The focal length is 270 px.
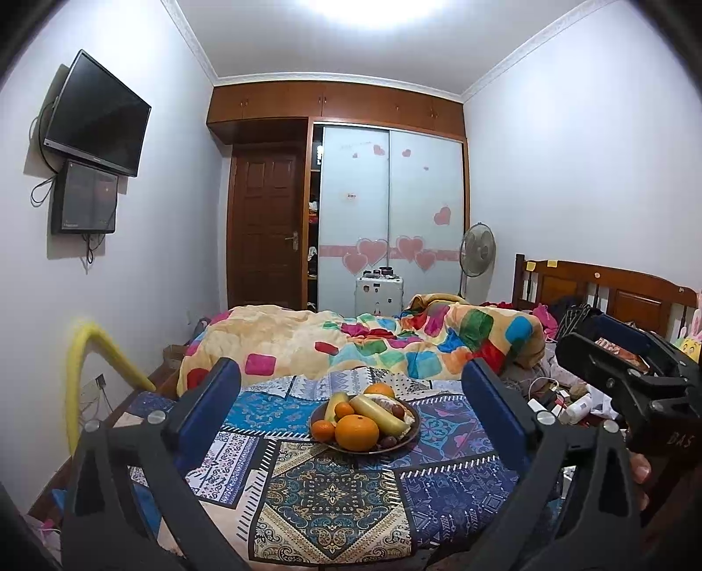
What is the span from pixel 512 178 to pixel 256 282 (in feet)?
8.827

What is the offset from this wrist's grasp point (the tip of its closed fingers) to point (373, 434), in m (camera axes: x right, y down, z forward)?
(0.031, 0.188, 0.223)

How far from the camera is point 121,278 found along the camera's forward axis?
107.1 cm

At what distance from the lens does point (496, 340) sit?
2.595 feet

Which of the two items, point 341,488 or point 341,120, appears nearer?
point 341,488

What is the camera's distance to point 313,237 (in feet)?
7.735

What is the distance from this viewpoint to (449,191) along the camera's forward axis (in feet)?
7.774

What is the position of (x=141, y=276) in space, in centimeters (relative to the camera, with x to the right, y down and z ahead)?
(-129.0, -4.4, 128.2)

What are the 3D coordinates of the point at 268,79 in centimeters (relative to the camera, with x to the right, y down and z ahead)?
(-81.0, -197.0, 196.5)

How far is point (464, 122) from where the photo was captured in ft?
7.476

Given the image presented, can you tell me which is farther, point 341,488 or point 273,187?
point 273,187

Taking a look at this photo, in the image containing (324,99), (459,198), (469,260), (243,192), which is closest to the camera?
(469,260)

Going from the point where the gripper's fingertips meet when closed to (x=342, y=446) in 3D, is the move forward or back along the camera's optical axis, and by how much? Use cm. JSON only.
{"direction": "forward", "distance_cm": 21.8}

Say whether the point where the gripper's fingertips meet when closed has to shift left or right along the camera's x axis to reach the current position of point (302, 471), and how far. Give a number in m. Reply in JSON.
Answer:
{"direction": "left", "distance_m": 0.073}

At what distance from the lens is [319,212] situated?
230.0 centimetres

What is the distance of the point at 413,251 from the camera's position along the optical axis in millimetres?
2400

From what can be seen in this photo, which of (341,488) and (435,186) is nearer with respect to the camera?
(341,488)

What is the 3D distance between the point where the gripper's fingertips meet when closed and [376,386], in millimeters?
406

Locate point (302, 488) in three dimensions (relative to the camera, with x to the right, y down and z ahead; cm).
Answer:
(-6.7, 27.9, 28.5)

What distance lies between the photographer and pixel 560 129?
111.3 cm

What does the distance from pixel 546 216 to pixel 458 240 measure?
1.072m

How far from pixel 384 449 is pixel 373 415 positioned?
0.062 meters

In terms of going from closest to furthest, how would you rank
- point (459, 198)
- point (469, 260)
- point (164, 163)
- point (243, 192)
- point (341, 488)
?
1. point (341, 488)
2. point (164, 163)
3. point (469, 260)
4. point (459, 198)
5. point (243, 192)

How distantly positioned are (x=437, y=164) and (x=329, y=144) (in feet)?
3.403

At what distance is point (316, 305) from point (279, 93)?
2.063 metres

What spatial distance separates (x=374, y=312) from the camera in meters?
2.043

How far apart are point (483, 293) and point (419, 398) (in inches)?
76.98
